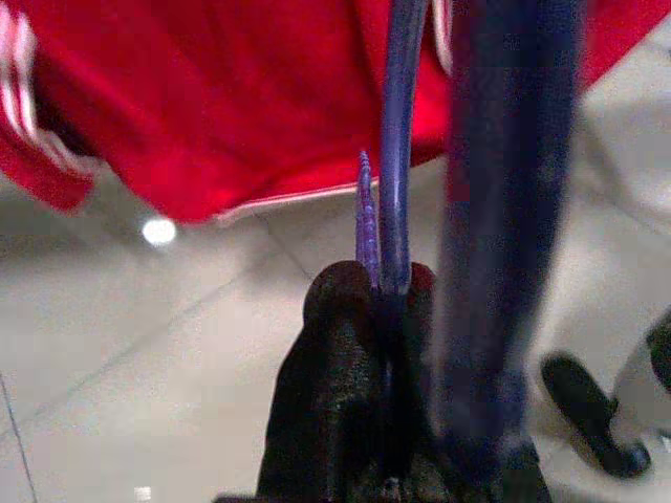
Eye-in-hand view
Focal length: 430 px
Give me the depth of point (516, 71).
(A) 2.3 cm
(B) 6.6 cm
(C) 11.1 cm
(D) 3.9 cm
(B)
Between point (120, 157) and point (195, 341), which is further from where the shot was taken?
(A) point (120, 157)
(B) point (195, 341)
(B)
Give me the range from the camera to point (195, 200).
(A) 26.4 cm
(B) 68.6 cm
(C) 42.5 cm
(A)
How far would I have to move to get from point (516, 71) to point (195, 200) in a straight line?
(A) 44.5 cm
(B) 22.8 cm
(B)
